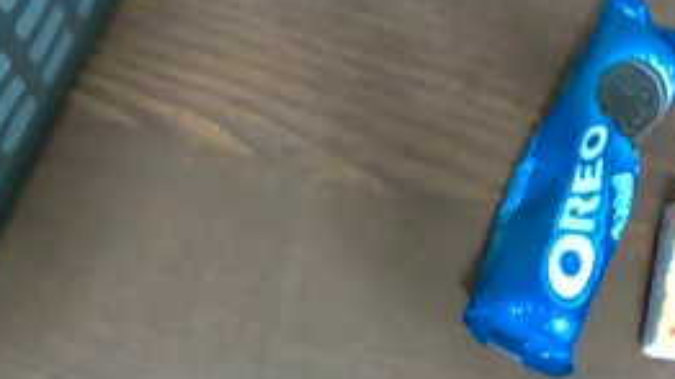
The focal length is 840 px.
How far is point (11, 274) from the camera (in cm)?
40.7
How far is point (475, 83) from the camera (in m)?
0.43
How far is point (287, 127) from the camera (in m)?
0.43
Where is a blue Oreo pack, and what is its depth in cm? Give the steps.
Position in the image: (562, 215)
Edge pixels: (525, 154), (633, 203)
Size in the image = √((633 − 525)² + (203 − 154)²) = 119 px
Real size ≈ 5.7 cm
Depth = focal length × real size / size in the image = 840 × 5.7 / 119 = 40.2 cm
